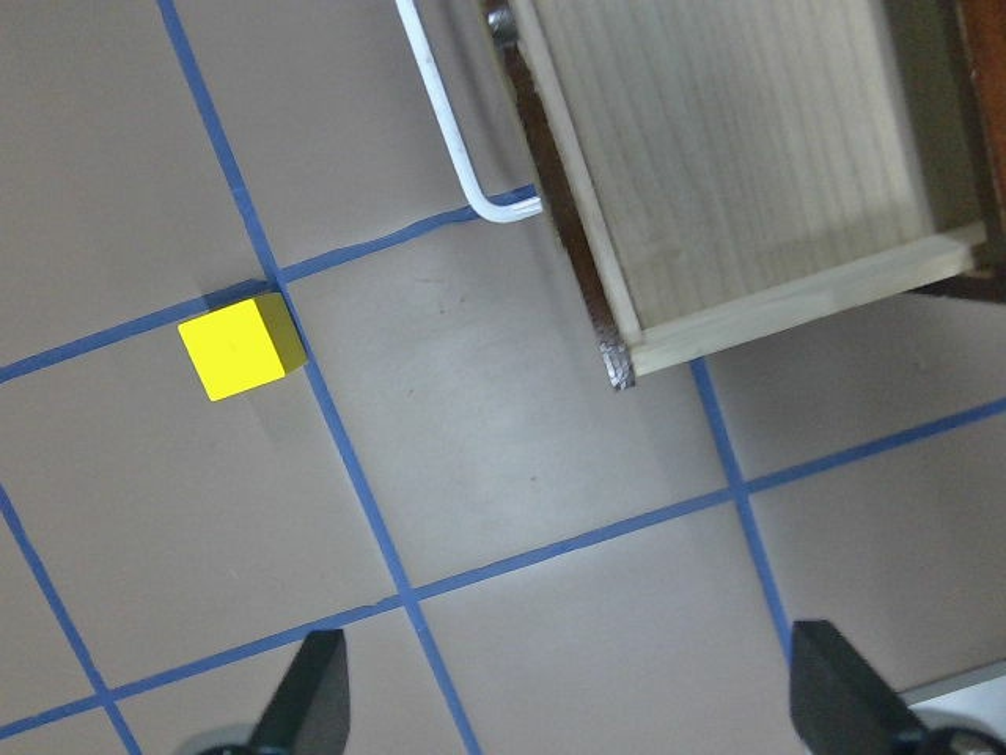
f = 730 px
Before I do anything, I need to know how wide the block at (242, 346) is. Use mm. -> Something like 65 mm.
Tell me how far into the scene the block at (242, 346) sits, measured from the camera. Use mm. -> It's 427 mm away.
